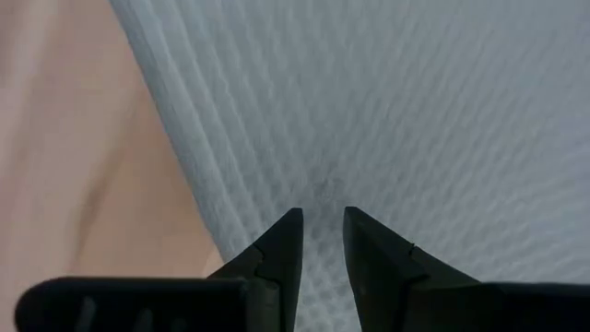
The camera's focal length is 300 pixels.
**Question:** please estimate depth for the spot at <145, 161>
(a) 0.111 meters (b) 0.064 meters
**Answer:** (a)

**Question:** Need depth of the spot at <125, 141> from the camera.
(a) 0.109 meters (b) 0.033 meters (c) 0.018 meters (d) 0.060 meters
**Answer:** (a)

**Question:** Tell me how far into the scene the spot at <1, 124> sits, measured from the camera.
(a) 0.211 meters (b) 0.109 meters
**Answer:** (b)

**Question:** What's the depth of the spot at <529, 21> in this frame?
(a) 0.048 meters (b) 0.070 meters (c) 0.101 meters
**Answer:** (c)

